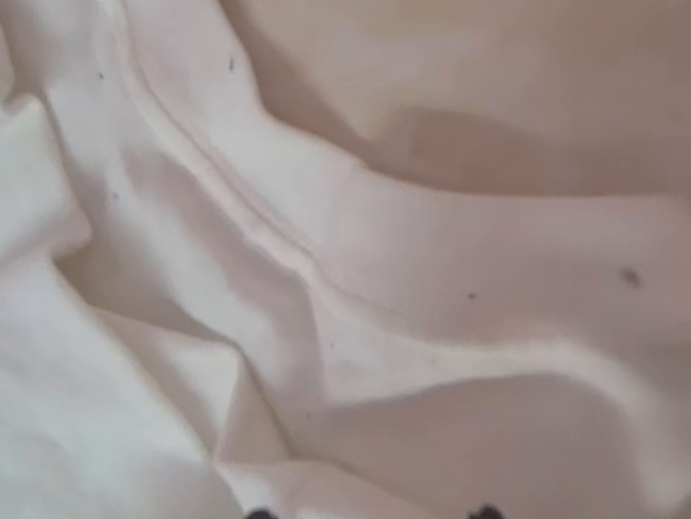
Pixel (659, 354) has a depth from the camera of 12.4 cm.
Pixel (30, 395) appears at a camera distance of 16.4 cm.
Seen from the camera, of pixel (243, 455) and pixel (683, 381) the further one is pixel (243, 455).
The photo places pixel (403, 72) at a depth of 13.6 cm.
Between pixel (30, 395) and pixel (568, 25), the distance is 13.9 cm.
